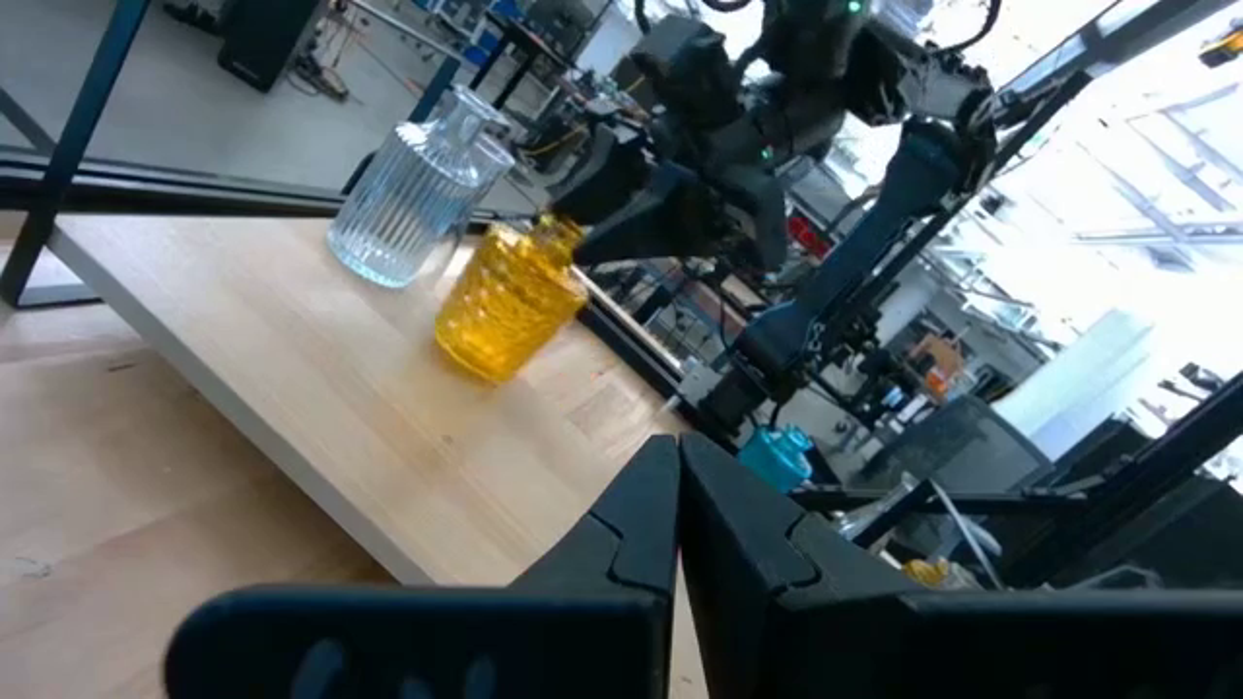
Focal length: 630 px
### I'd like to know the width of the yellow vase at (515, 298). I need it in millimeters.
Roughly 65 millimeters.

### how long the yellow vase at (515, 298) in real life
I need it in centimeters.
Roughly 10.6 centimeters.

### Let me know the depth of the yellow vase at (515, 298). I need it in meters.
Roughly 0.364 meters.

